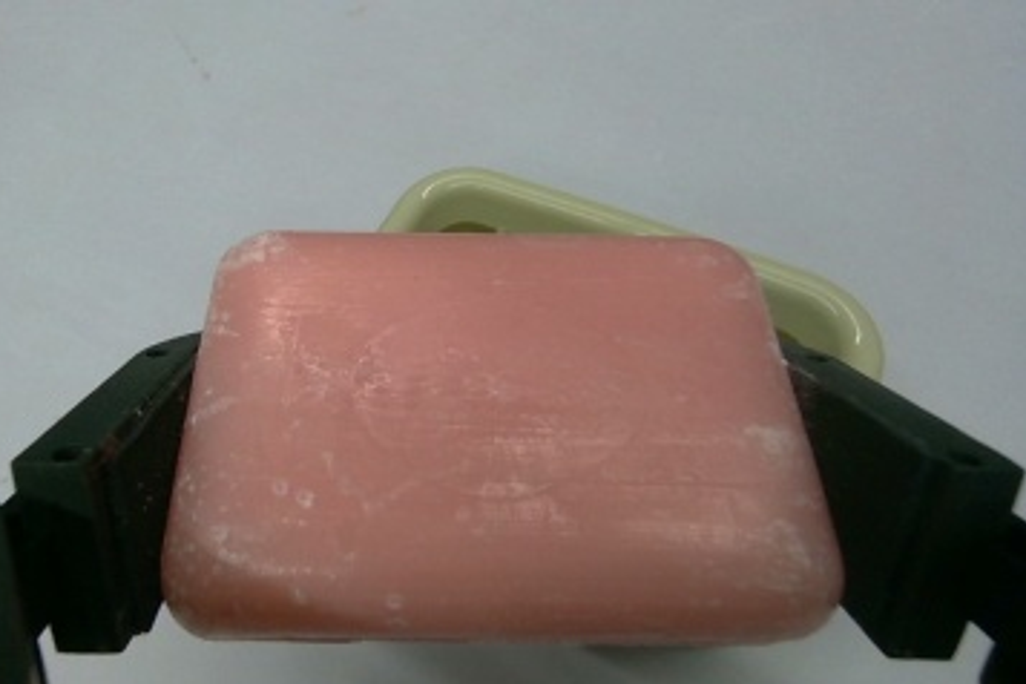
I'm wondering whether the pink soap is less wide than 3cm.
No
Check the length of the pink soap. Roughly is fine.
7cm
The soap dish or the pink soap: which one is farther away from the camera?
The soap dish
